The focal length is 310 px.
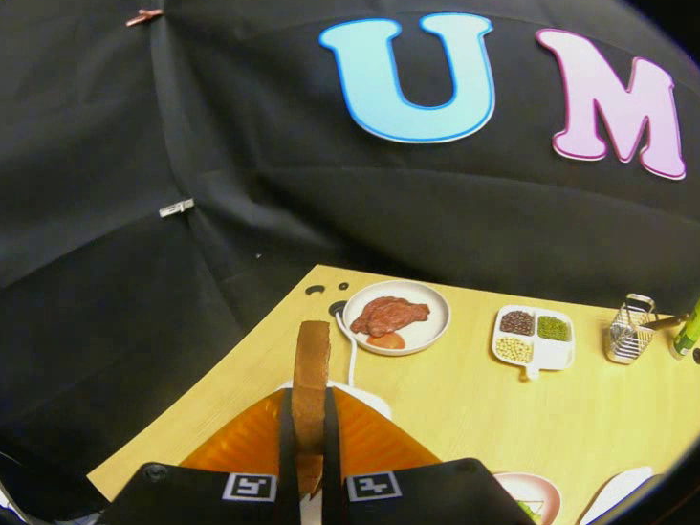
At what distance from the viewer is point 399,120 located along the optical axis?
53.3 cm

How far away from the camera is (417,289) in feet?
2.019

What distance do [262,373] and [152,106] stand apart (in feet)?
2.464

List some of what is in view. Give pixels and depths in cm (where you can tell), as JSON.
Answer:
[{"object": "green bottle", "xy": [696, 317]}, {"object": "divided tray", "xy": [535, 337], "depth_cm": 45.7}, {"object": "wooden table", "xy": [487, 407], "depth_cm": 37.2}]

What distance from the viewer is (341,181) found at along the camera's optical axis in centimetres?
66.0

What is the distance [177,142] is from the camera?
659mm

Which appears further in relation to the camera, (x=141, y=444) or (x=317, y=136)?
(x=317, y=136)

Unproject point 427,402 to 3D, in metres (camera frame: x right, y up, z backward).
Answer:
(0.117, -0.226, -0.398)

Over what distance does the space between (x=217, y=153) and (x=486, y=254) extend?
0.698 m

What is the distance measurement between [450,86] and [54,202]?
0.809 m

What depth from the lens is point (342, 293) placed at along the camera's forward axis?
26.03 inches

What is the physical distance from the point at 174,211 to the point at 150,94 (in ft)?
1.222

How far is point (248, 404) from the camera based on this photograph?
0.406m

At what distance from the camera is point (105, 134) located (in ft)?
1.588

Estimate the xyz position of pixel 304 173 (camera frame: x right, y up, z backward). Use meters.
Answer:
(-0.099, 0.232, -0.681)

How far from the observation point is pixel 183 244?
741 mm

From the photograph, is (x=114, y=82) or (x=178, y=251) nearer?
(x=114, y=82)

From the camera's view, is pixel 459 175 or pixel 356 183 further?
pixel 356 183
